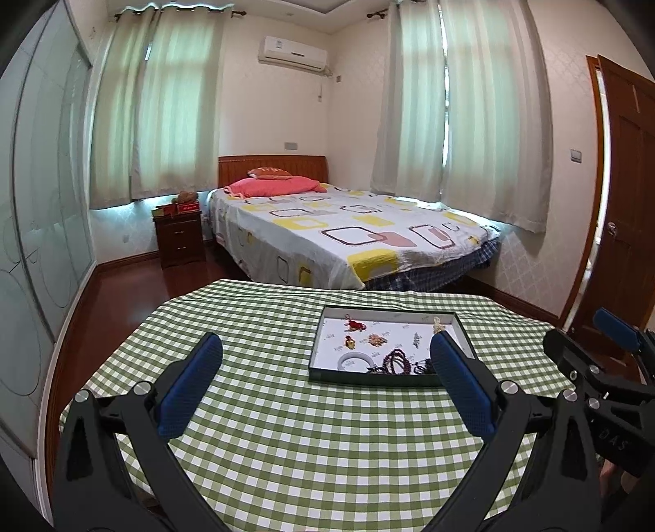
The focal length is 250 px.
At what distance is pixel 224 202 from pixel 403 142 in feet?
5.300

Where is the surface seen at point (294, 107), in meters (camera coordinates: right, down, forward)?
(-0.392, -1.890, 2.614)

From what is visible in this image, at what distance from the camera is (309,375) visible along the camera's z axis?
0.418m

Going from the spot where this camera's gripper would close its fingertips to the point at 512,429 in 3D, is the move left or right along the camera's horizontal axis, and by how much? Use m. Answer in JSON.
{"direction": "right", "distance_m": 0.054}

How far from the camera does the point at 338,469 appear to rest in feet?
0.855

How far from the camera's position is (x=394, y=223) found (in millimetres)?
1323

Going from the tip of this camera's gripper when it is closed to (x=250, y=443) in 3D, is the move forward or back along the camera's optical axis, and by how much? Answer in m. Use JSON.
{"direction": "forward", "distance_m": 0.159}

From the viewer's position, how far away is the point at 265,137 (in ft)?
8.428

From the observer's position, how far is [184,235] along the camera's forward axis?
6.589ft

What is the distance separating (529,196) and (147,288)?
114.96 inches

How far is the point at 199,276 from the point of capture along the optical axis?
1.885m

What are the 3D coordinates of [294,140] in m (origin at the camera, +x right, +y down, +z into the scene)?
(-0.399, -1.500, 2.789)

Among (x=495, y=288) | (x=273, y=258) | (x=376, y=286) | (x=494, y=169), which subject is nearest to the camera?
(x=376, y=286)

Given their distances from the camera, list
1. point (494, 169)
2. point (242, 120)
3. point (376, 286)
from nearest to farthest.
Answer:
point (376, 286)
point (494, 169)
point (242, 120)

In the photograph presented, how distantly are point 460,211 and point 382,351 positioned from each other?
5.563ft

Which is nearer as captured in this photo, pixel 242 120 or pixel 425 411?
pixel 425 411

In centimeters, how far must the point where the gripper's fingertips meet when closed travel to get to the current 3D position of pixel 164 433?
9.4

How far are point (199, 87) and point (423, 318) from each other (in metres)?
2.708

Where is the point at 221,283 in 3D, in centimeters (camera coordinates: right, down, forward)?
(-35.4, 6.5, 79.1)

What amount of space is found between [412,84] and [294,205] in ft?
5.119

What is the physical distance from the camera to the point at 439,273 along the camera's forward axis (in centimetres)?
114.9

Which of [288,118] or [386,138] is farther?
[288,118]

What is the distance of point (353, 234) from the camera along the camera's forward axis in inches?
41.59

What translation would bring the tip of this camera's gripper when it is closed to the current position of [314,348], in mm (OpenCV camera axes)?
(-24, 128, 337)

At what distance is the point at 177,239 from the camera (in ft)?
6.498

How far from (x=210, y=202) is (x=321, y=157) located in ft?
5.115

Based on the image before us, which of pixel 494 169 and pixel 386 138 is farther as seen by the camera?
pixel 386 138
